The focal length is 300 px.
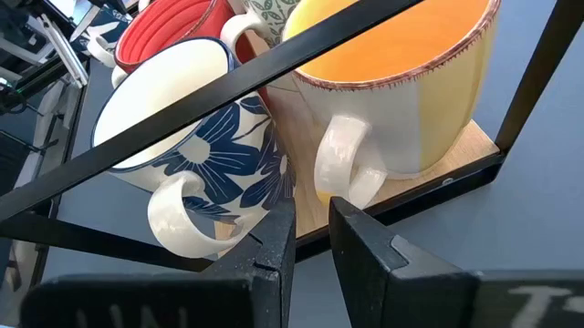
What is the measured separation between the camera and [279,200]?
0.198m

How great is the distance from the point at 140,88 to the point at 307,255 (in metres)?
0.173

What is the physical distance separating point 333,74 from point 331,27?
0.055 metres

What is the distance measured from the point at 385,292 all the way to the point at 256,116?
116 millimetres

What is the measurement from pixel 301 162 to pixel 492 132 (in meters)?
0.153

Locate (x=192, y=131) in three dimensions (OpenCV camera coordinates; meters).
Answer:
(-0.043, -0.015, 0.128)

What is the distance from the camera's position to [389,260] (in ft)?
0.208

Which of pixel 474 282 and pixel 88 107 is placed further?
pixel 88 107

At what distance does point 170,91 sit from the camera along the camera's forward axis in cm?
17.1

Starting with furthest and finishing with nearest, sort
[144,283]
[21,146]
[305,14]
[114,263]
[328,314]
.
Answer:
[21,146]
[114,263]
[328,314]
[305,14]
[144,283]

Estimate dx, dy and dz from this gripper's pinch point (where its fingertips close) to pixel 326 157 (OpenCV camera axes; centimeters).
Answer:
(0.6, -2.2, 3.5)

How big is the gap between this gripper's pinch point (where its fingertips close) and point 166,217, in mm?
70

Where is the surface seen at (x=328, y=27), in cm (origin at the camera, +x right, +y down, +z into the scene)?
(1.2, -4.5, 9.6)

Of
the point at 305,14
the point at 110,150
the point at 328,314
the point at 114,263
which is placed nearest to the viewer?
the point at 110,150

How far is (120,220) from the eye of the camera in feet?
1.172

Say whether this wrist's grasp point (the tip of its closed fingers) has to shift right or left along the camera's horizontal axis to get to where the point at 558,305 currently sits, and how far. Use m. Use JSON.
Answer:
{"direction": "right", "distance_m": 0.022}

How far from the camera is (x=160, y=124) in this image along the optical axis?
0.106m

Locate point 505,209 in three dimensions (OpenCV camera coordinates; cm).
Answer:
(15.4, 3.2, 21.2)

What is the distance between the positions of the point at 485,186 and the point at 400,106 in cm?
14.1

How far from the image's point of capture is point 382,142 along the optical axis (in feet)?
0.520

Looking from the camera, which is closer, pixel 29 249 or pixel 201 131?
pixel 201 131

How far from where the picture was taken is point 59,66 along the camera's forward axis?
571 millimetres

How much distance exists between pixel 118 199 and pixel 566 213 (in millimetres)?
443

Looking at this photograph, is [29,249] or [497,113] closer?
[497,113]

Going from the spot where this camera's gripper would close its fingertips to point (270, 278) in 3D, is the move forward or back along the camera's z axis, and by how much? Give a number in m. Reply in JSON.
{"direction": "back", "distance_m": 0.053}

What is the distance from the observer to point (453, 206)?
22.9cm

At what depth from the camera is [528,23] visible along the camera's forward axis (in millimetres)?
263
